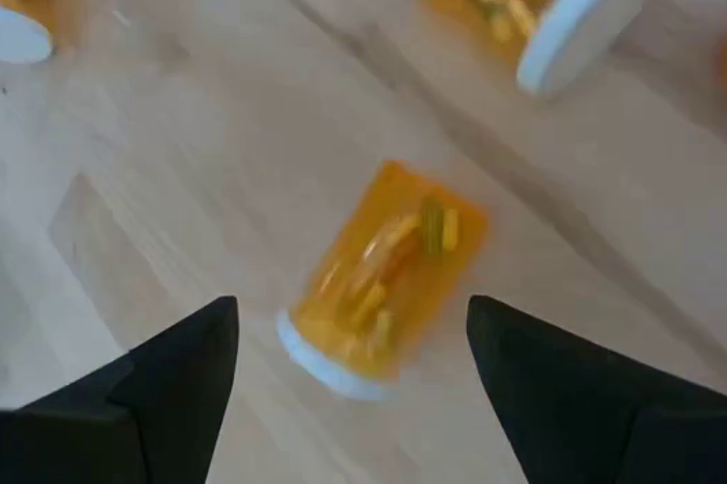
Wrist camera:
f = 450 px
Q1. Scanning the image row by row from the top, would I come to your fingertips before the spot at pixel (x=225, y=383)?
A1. Yes

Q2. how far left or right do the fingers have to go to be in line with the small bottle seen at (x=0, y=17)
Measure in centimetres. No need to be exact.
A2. 17 cm to the left

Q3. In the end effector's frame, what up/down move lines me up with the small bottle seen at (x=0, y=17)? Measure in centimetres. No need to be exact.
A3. 9 cm up

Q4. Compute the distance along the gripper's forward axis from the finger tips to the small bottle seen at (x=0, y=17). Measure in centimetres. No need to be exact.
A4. About 15 cm

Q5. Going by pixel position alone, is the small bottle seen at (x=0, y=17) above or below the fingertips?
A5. Above

